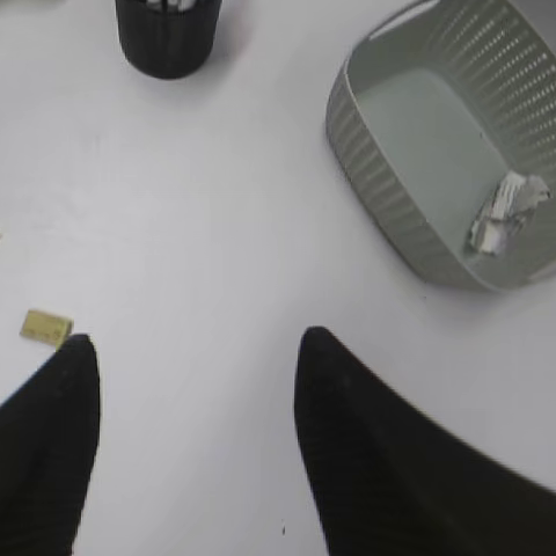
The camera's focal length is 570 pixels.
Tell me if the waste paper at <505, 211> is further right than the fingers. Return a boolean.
True

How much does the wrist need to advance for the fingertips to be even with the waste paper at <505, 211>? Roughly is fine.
About 0.32 m.

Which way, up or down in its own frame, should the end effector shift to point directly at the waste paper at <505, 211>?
Down.

